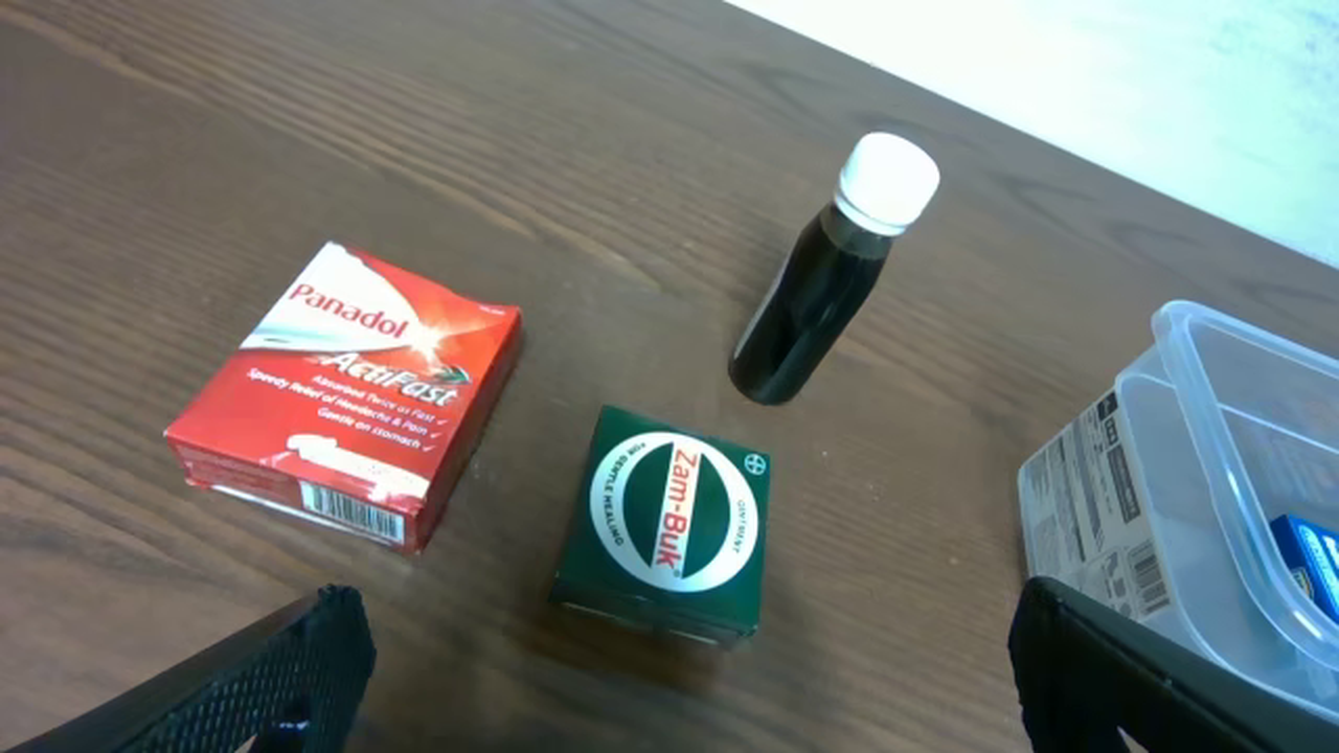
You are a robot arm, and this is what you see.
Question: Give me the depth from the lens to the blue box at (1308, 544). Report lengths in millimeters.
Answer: 284

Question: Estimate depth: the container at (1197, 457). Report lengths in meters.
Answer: 0.21

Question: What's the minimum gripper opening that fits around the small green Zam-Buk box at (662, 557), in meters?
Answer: 0.06

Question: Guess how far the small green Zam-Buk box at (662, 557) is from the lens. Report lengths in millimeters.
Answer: 206

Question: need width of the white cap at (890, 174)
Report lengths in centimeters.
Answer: 3

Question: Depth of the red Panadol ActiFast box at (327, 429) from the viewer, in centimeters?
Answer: 19

